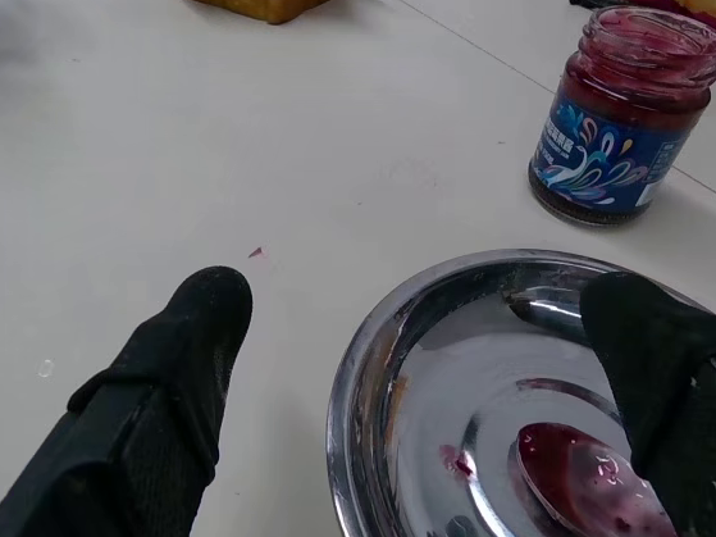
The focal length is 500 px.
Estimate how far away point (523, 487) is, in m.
0.142
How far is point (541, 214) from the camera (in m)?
0.237
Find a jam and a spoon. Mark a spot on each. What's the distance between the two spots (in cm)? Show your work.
Jam: pixel (633, 94), depth ≈ 19.2 cm
Spoon: pixel (587, 487), depth ≈ 14.2 cm
Gap in the image plane ≈ 13.5 cm
Depth gap = 19.2 - 14.2 = 5.0 cm
Total distance = √(gap in the image plane² + depth gap²) = √(13.5² + 5.0²) = 14.4 cm
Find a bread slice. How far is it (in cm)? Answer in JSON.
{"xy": [272, 3], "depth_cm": 36.1}
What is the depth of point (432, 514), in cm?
13.0
